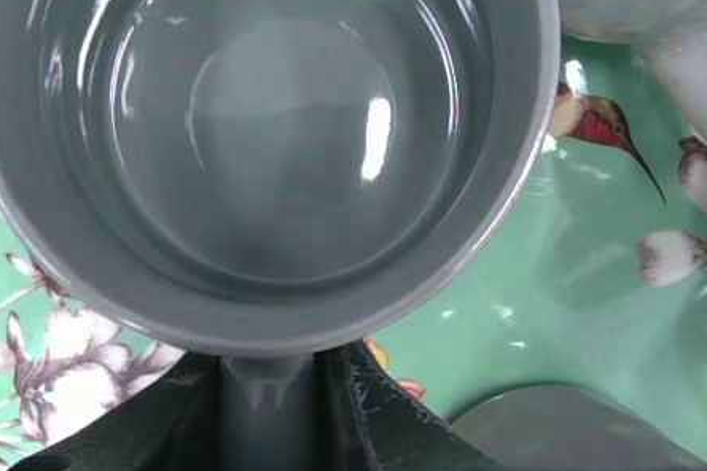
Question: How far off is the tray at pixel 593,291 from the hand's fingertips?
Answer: 4.2 inches

